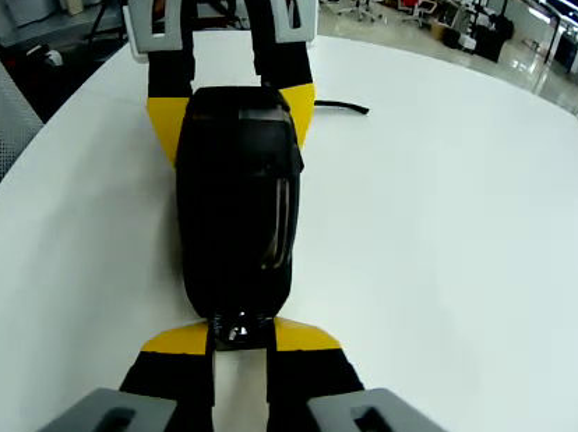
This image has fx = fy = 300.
Q1. Say the depth of the spot at x=210, y=322.
(A) 110 millimeters
(B) 199 millimeters
(C) 61 millimeters
(D) 358 millimeters
A1. A

Q2. Of the black rubber-cased tape measure at pixel x=236, y=201 and the spot at x=30, y=278, which sits deeper in the scene?
(A) the spot at x=30, y=278
(B) the black rubber-cased tape measure at pixel x=236, y=201
A2. A

Q3. The spot at x=286, y=172 vs the spot at x=422, y=25, which is nearer the lens?
(A) the spot at x=286, y=172
(B) the spot at x=422, y=25
A3. A

Q4. The spot at x=123, y=283 is it farther from camera than the spot at x=489, y=88?
(A) No
(B) Yes
A4. A

Q5. Tell me the distance from the camera to the spot at x=18, y=237.
(A) 73 millimeters
(B) 254 millimeters
(C) 40 millimeters
(D) 137 millimeters
A5. D

Q6. what is distance between the black rubber-cased tape measure at pixel x=236, y=201 and the spot at x=422, y=25
(A) 5380 millimeters
(B) 3231 millimeters
A6. A

Q7. Roughly how far is the spot at x=210, y=322 from the spot at x=123, y=283 in the actual scene?
(A) 64 millimeters
(B) 38 millimeters
A7. A

